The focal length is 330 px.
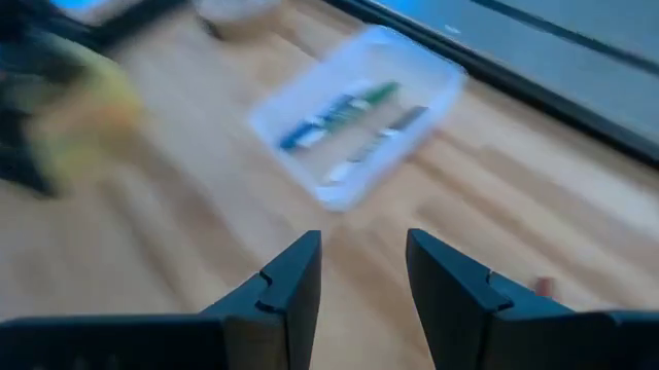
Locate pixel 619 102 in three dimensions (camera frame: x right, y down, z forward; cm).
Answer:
(30.5, -8.9, 35.4)

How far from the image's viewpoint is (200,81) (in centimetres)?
45.8

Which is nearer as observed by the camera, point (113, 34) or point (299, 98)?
point (299, 98)

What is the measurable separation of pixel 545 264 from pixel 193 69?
0.49 meters

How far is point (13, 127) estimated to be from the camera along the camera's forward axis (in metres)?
0.27

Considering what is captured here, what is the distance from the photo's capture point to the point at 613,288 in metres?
0.27

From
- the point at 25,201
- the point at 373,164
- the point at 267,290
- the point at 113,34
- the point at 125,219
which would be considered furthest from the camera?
the point at 113,34

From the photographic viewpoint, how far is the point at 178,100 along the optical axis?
44.7cm

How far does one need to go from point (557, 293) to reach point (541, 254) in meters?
0.03

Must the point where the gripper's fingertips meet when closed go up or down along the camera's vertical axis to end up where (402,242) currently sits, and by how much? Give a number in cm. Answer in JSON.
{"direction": "down", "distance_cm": 3.5}

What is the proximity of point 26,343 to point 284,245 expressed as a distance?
29.5cm

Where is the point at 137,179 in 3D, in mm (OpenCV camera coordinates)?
(-236, -7, 390)

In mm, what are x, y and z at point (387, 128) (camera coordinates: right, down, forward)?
(58, -63, 375)

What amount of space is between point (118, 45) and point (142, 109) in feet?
0.54

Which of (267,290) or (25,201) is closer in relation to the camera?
(267,290)

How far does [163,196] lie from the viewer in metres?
0.37

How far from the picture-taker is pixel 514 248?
295mm

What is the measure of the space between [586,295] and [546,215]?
0.07m

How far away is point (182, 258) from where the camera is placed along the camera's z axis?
13.14 inches

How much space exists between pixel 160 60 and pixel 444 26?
0.42m

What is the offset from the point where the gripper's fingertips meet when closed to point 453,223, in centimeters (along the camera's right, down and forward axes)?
(10.0, 1.8, 20.5)

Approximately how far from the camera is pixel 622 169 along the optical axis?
31.7 centimetres

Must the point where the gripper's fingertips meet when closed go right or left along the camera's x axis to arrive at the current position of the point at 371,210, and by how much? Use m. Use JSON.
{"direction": "right", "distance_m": 0.024}

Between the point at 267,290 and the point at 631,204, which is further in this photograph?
the point at 631,204

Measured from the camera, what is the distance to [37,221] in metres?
0.38

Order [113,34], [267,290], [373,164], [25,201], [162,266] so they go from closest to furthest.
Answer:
[267,290], [373,164], [162,266], [25,201], [113,34]

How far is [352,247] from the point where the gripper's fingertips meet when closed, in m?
0.21
